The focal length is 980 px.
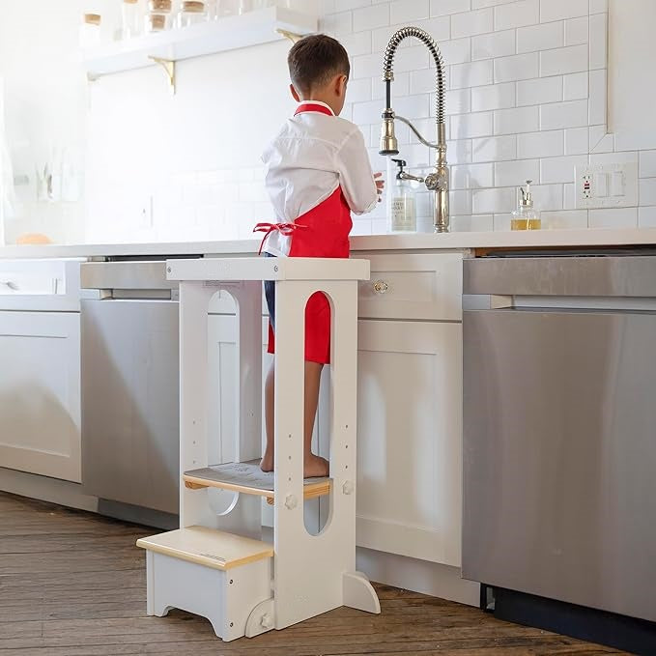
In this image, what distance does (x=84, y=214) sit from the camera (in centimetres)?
411

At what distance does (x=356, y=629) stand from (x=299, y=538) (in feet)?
0.78

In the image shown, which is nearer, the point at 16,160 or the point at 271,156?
the point at 271,156

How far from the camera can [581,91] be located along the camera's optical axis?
270 centimetres

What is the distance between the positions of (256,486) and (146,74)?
2148mm

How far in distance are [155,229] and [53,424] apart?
919 mm

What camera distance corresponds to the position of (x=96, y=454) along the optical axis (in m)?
3.08

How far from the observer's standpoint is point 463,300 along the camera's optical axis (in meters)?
2.26

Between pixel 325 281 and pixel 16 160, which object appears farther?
pixel 16 160

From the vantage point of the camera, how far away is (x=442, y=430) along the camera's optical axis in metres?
2.32

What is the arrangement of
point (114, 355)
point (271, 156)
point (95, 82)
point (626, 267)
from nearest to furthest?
point (626, 267), point (271, 156), point (114, 355), point (95, 82)

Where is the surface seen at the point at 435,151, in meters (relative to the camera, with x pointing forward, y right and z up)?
(2.99, 0.33, 0.54)

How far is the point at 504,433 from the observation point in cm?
217

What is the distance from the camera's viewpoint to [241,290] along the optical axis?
8.43ft

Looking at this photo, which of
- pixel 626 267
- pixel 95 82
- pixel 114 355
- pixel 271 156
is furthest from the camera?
pixel 95 82

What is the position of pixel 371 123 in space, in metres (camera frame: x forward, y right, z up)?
(3.13, 0.14, 0.65)

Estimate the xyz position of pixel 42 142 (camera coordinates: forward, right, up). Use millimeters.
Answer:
(4246, -1230, 801)

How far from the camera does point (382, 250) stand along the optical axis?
241 cm

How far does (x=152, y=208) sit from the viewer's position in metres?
3.81

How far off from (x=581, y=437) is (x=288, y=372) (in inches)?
25.1

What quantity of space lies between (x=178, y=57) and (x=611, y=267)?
2175 mm

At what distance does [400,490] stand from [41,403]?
146 centimetres

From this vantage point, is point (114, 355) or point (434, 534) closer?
point (434, 534)
